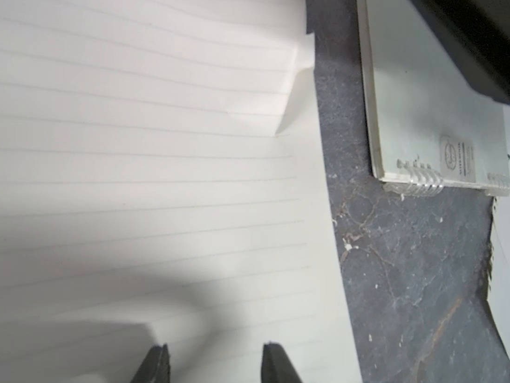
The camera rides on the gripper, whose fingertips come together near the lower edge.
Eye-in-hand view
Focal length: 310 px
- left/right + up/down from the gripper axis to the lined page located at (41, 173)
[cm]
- Move the gripper 4.7cm to the left and 5.2cm up.
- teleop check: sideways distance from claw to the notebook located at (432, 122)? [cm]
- Something like 15.3cm to the right.
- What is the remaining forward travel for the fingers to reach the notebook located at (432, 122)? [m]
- 0.148m or so.
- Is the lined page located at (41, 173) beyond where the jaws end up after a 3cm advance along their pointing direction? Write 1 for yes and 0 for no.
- 0
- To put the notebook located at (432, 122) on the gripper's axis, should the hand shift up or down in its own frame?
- For pointing at the notebook located at (432, 122), the required vertical shift in gripper coordinates is up.
